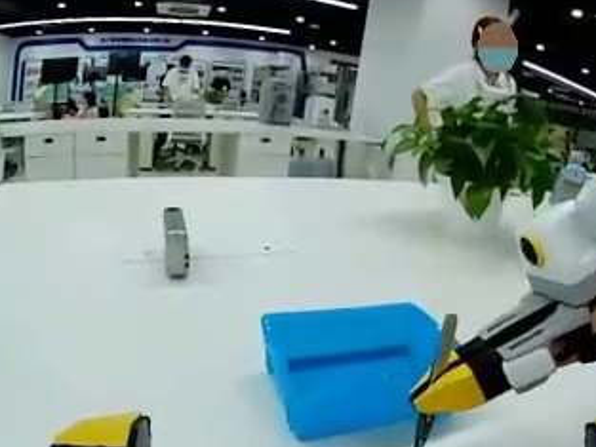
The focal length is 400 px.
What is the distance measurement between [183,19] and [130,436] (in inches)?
233.18

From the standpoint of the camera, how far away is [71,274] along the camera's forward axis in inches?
19.81

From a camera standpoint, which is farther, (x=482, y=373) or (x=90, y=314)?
(x=90, y=314)

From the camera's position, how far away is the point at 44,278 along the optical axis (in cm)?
48.1

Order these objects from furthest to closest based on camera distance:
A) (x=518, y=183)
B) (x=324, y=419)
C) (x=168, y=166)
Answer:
(x=168, y=166) > (x=518, y=183) > (x=324, y=419)

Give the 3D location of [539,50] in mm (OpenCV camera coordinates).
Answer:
(2839, -2162, 3897)

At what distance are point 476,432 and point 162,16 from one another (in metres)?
6.038

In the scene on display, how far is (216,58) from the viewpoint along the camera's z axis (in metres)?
5.184

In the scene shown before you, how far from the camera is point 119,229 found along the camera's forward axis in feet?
2.268

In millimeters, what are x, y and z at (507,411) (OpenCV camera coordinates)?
(187, 177, 305)

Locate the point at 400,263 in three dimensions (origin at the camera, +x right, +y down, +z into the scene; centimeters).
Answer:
(17.0, 6.7, 65.1)

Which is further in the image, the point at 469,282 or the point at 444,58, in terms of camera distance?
the point at 444,58

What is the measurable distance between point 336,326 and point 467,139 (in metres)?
0.523

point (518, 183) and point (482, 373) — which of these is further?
point (518, 183)

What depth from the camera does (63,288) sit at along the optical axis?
46.5cm

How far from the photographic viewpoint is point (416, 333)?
15.36 inches

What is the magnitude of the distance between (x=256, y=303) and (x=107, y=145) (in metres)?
2.334

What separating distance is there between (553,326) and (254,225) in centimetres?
61.9

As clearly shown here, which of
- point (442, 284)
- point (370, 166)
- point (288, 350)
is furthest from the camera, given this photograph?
point (370, 166)

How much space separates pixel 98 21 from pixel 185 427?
6.277 meters

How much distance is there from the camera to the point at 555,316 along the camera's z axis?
0.717ft

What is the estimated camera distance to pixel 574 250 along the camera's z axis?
0.205 m

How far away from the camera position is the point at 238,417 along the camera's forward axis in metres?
0.301
